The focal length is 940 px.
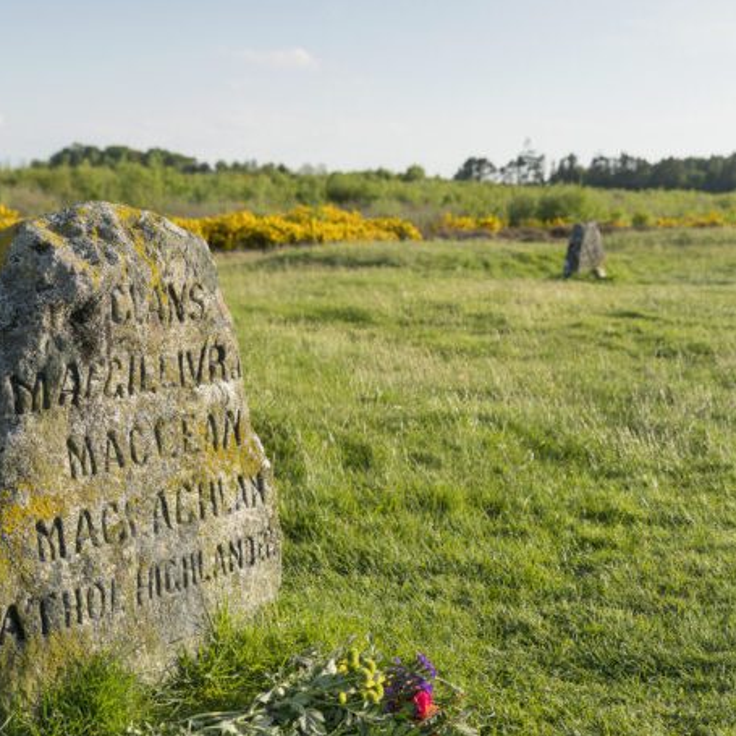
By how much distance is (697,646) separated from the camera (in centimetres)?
470

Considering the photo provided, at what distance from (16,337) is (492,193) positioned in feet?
144

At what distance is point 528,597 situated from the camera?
5207 millimetres

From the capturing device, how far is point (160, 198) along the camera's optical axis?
37.7m

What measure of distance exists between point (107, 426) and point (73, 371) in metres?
0.28

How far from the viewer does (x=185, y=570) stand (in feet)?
14.0

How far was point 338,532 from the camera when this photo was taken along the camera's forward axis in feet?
19.4

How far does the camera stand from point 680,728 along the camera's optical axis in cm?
406

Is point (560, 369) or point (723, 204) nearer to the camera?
point (560, 369)

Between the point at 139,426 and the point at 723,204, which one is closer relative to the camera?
the point at 139,426

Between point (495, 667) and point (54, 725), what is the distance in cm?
204

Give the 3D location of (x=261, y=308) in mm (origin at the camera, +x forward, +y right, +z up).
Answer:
(14327, -1625, 909)

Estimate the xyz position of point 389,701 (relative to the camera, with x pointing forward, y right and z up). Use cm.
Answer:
(380, 9, -136)

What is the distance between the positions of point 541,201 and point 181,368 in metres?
37.9

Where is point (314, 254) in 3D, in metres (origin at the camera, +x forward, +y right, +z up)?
(24.54, -1.39, 2.95)

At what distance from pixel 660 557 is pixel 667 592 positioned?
1.43ft

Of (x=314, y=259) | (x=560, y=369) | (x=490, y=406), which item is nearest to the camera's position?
(x=490, y=406)

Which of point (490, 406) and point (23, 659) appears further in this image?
point (490, 406)

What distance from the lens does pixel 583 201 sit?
40.9m

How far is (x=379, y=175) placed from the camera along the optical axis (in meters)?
51.6

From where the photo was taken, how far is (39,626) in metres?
3.71

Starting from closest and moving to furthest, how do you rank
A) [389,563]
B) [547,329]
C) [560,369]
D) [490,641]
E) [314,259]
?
[490,641], [389,563], [560,369], [547,329], [314,259]

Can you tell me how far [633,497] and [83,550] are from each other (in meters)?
4.11
